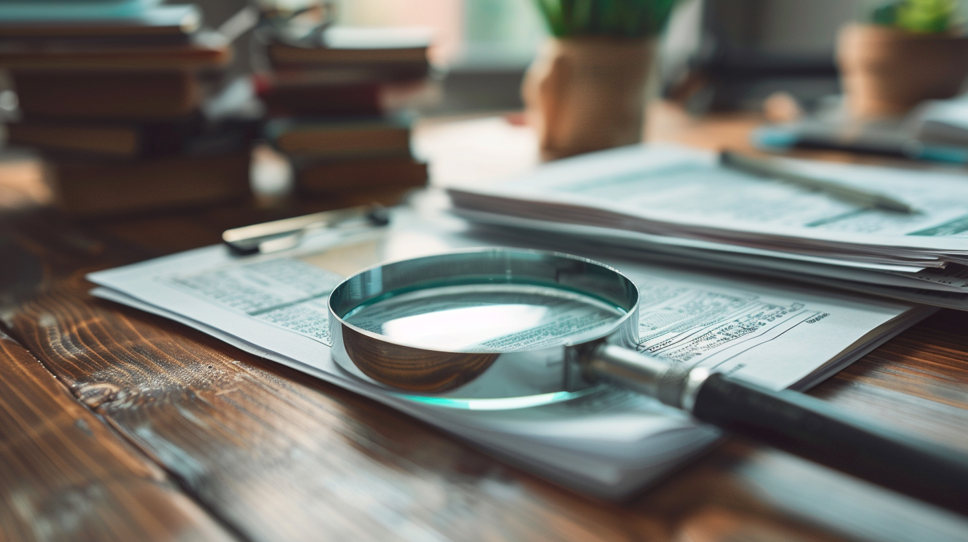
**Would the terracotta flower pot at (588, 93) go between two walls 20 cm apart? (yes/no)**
Yes.

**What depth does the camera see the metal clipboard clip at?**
43.5 cm.

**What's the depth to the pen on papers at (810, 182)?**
44.8 cm.

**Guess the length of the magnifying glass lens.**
9.4 cm.

